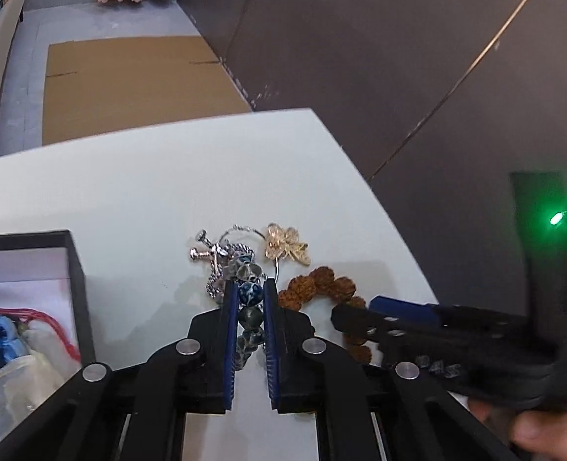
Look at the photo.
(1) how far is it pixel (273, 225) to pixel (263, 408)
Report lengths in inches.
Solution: Roughly 5.0 in.
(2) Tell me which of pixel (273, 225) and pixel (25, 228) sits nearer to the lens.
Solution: Pixel (25, 228) sits closer.
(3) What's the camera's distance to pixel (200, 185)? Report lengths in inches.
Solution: I'd say 8.7 in.
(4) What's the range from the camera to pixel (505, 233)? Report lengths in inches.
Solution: Roughly 19.0 in.
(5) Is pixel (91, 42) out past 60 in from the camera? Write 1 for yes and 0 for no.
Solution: 0
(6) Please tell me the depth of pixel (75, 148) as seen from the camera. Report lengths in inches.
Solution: Roughly 7.3 in from the viewpoint.
